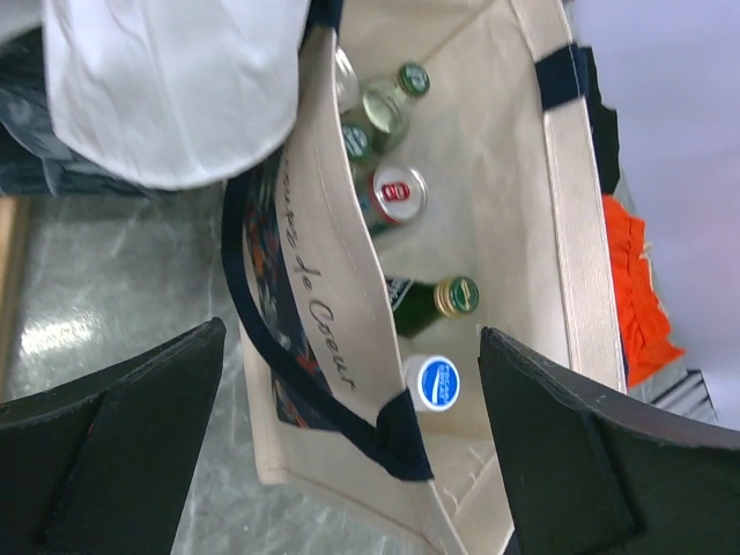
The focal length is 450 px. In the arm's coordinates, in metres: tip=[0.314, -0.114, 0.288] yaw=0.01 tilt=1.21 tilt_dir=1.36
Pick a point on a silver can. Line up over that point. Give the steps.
Silver can: pixel (391, 195)
Where the gripper would land: (199, 374)
Gap right in the picture ≈ 0.103 m
Gap up in the picture ≈ 0.132 m
Picture right, in the arm's axes = (cos(yaw), sin(yaw)) = (cos(0.01), sin(0.01)) = (1.000, 0.010)
Picture up, in the arm's axes = (-sin(yaw), cos(yaw)) = (-0.010, 1.000)
Move = gap right · picture right + gap up · picture up = 0.103 · (1.000, 0.010) + 0.132 · (-0.010, 1.000) = (0.102, 0.133) m
New position = tip + move = (0.314, -0.114) + (0.102, 0.133) = (0.416, 0.019) m
Distance to move = √(0.102² + 0.133²) = 0.168 m
Lined up to begin with (within 0.02 m)? 0.168 ≥ 0.02, so no
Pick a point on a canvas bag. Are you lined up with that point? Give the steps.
Canvas bag: pixel (497, 141)
Where the gripper would land: (199, 374)
Gap right in the picture ≈ 0.157 m
Gap up in the picture ≈ 0.163 m
Picture right, in the arm's axes = (cos(yaw), sin(yaw)) = (cos(0.01), sin(0.01)) = (1.000, 0.010)
Picture up, in the arm's axes = (-sin(yaw), cos(yaw)) = (-0.010, 1.000)
Move = gap right · picture right + gap up · picture up = 0.157 · (1.000, 0.010) + 0.163 · (-0.010, 1.000) = (0.155, 0.165) m
New position = tip + move = (0.314, -0.114) + (0.155, 0.165) = (0.469, 0.051) m
Distance to move = √(0.155² + 0.165²) = 0.226 m
Lined up (within 0.02 m)? 0.226 ≥ 0.02, so no
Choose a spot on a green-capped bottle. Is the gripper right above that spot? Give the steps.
Green-capped bottle: pixel (420, 303)
Where the gripper would land: (199, 374)
Gap right in the picture ≈ 0.116 m
Gap up in the picture ≈ 0.046 m
Picture right, in the arm's axes = (cos(yaw), sin(yaw)) = (cos(0.01), sin(0.01)) = (1.000, 0.010)
Picture up, in the arm's axes = (-sin(yaw), cos(yaw)) = (-0.010, 1.000)
Move = gap right · picture right + gap up · picture up = 0.116 · (1.000, 0.010) + 0.046 · (-0.010, 1.000) = (0.116, 0.047) m
New position = tip + move = (0.314, -0.114) + (0.116, 0.047) = (0.430, -0.067) m
Distance to move = √(0.116² + 0.047²) = 0.125 m
Lined up (within 0.02 m)? 0.125 ≥ 0.02, so no
